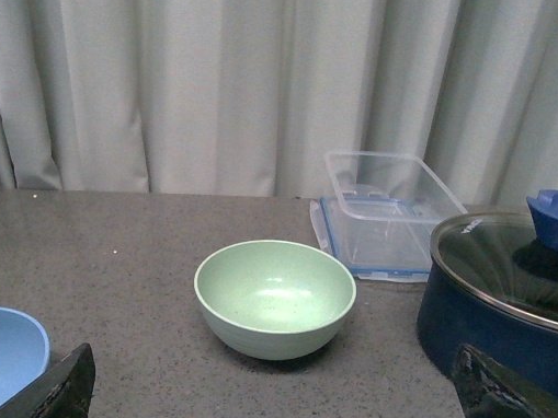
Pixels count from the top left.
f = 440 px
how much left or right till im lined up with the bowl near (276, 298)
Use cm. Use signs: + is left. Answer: -3.7
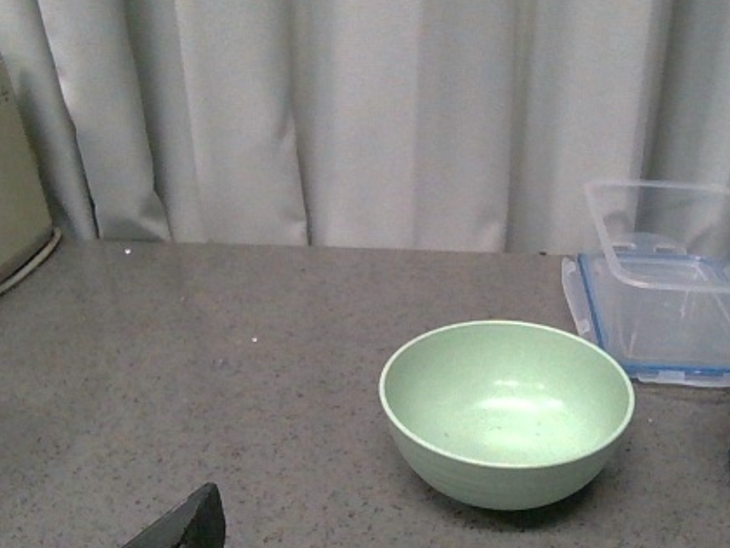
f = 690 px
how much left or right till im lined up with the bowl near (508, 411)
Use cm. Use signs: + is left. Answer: -3.5
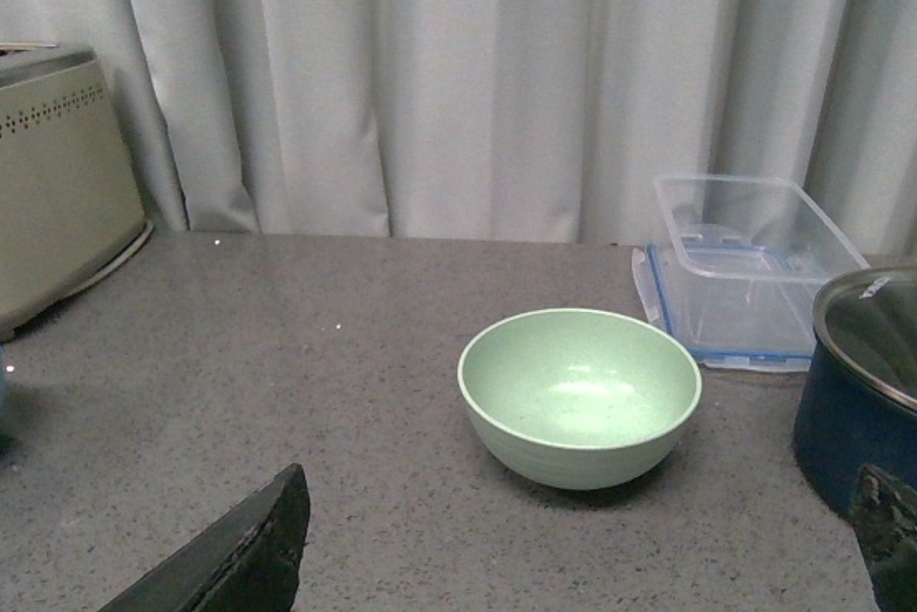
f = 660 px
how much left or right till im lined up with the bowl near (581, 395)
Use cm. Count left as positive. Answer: -3.5
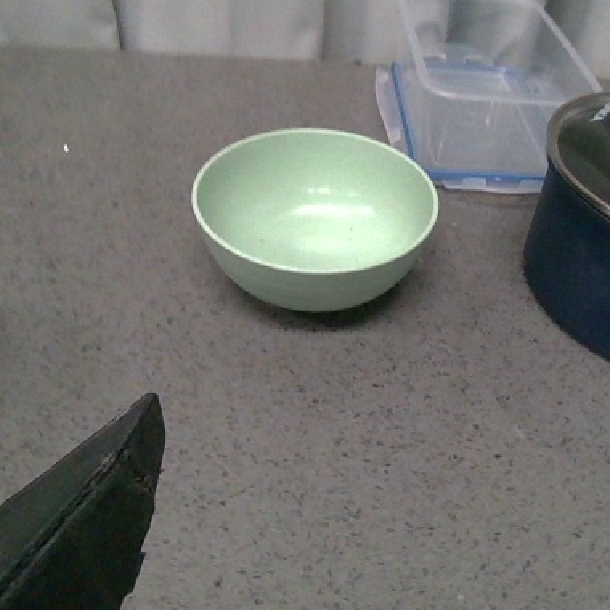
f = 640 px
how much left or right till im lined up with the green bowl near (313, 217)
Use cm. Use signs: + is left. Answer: +3.8
